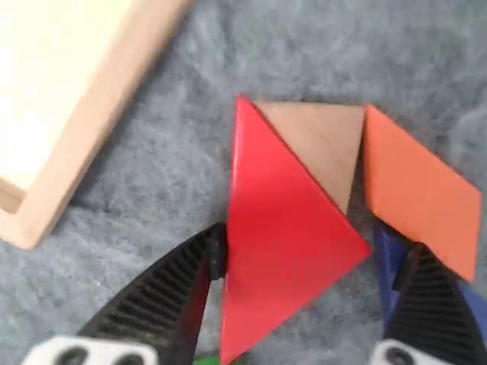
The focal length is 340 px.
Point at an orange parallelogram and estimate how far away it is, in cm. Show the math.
Pixel: (418, 190)
Edges: (391, 226), (443, 163)
Size in pixels = √((443 - 391)² + (226 - 163)²) = 82 px
Real size ≈ 2.5 cm
Distance = focal length × real size / size in pixels = 340 × 2.5 / 82 = 10.4 cm
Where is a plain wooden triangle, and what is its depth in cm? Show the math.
Pixel: (323, 141)
Edges: (299, 158), (362, 107)
Size in pixels = √((362 - 299)² + (158 - 107)²) = 81 px
Real size ≈ 2.3 cm
Distance = focal length × real size / size in pixels = 340 × 2.3 / 81 = 9.7 cm
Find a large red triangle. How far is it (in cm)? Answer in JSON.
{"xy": [285, 228], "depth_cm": 10.7}
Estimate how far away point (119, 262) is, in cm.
12.1
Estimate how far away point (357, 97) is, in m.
0.105
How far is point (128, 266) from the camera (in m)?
0.121
